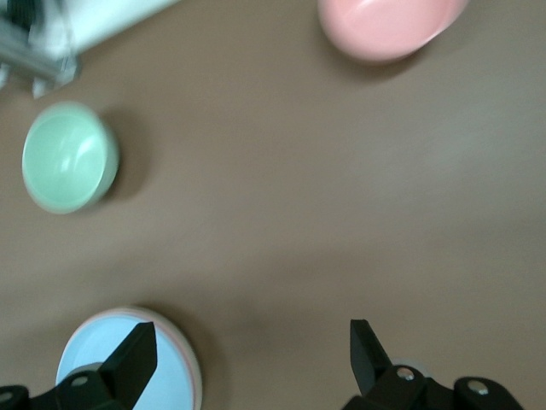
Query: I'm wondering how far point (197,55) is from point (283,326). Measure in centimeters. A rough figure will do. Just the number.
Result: 37
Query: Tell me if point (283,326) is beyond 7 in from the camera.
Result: yes
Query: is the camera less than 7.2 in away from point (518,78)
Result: no
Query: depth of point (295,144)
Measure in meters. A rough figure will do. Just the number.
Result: 0.41
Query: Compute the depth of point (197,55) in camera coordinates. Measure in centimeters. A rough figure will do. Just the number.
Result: 44
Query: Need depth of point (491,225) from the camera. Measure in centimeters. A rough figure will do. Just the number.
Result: 36
